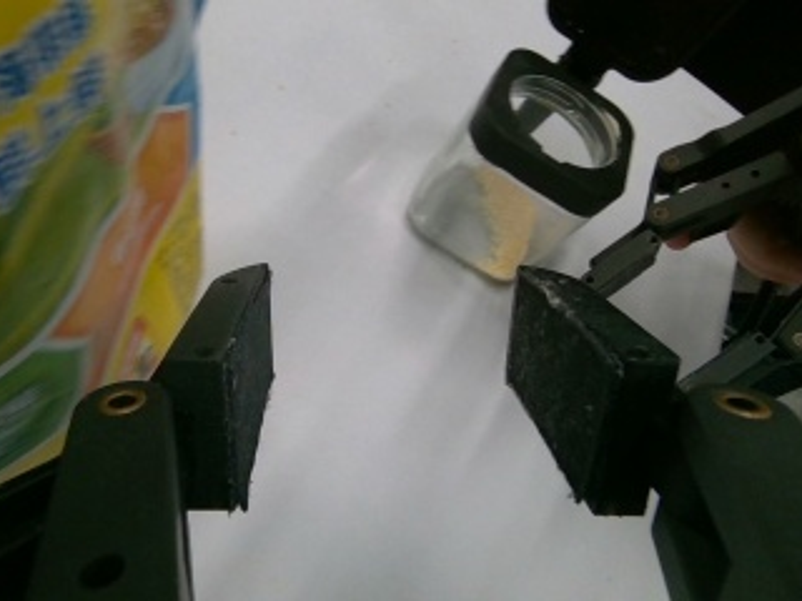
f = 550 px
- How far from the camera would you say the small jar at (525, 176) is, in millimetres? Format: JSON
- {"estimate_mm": 234}
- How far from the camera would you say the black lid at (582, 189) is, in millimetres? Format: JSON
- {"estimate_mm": 228}
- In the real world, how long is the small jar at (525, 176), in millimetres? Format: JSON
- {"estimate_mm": 102}
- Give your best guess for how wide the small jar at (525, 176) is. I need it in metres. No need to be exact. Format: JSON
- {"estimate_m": 0.07}
